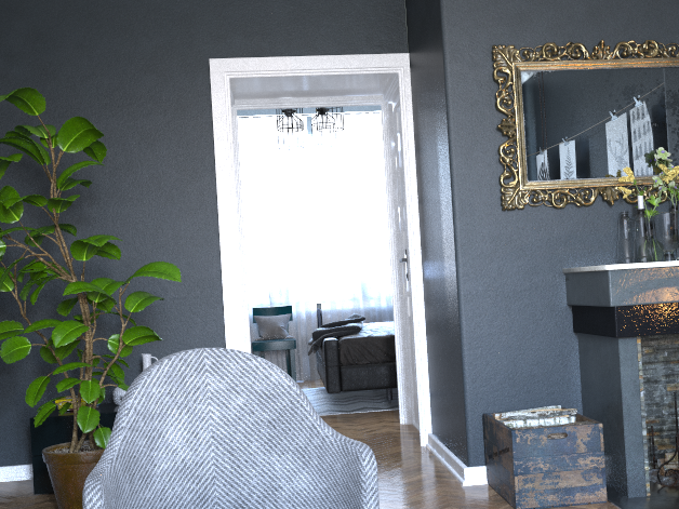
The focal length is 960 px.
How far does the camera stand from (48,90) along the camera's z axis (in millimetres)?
5466

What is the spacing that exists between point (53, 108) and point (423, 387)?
2.59 m

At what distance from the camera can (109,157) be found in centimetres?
547

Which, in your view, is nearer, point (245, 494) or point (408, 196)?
point (245, 494)

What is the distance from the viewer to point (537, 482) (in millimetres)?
3805

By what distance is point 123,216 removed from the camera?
546 cm

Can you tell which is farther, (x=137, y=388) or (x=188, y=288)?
(x=188, y=288)

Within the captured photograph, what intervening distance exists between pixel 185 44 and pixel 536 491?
321cm

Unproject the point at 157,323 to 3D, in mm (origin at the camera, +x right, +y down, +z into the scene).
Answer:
(-1016, 389, 5451)

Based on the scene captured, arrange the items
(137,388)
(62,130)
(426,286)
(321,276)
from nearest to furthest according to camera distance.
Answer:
(137,388) < (62,130) < (426,286) < (321,276)

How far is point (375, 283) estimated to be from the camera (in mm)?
10043

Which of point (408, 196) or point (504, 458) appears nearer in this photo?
point (504, 458)

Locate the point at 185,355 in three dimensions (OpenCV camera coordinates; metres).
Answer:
(-0.38, 0.25, 2.40)

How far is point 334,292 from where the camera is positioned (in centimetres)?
1003

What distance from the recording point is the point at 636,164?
14.6 feet

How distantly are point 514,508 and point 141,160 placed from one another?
114 inches

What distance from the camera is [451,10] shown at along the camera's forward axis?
4.46 meters

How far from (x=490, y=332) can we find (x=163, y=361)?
7.70 ft

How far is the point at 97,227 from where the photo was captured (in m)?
5.45

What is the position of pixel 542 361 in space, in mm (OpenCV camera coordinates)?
(948, 501, 4423)

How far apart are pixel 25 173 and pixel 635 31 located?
3.33 meters

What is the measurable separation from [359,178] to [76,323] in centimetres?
615

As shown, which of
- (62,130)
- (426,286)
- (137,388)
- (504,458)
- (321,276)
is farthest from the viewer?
(321,276)
